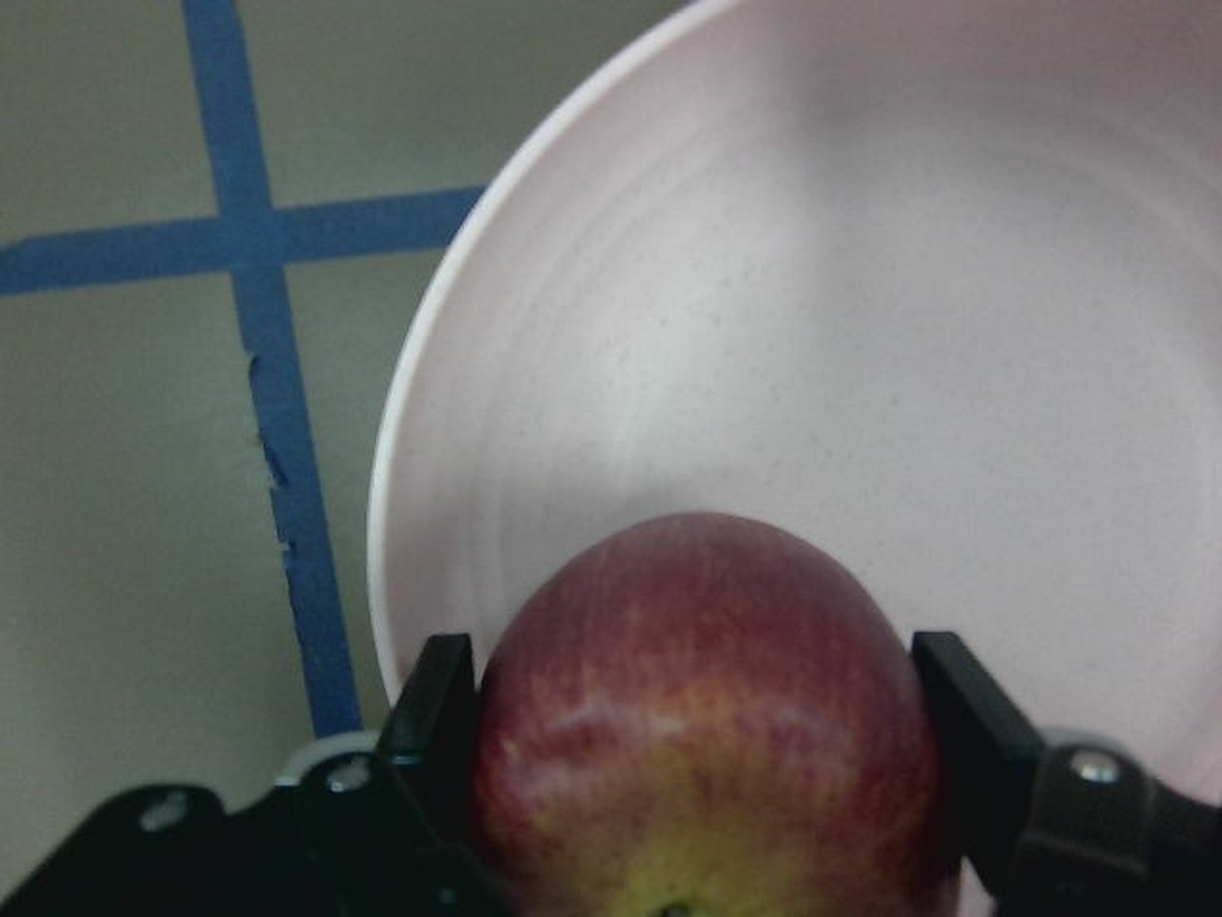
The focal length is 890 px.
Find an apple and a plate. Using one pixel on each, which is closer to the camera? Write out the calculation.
Apple: pixel (707, 736), depth ~ 11.1 cm
Plate: pixel (854, 276), depth ~ 16.2 cm
Depths: 11.1 < 16.2
Closer to the camera: apple
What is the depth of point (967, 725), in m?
0.121
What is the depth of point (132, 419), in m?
0.170
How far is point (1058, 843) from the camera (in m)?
0.092
